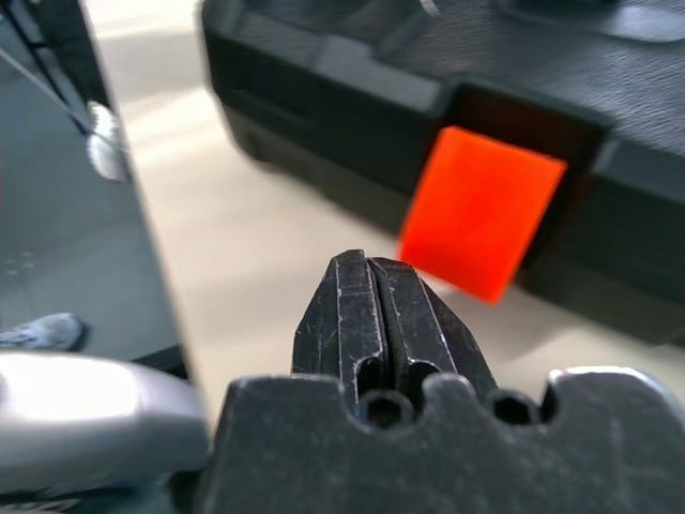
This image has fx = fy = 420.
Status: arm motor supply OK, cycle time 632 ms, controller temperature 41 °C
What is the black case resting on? The black case is resting on a pale, light-coloured tabletop.
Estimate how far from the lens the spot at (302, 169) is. approximately 5.9 inches
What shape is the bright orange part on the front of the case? It is a flat rectangle.
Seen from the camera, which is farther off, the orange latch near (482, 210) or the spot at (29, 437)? the spot at (29, 437)
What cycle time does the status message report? 632 ms
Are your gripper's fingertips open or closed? Closed, or nearly so
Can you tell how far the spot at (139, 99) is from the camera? approximately 8.3 inches
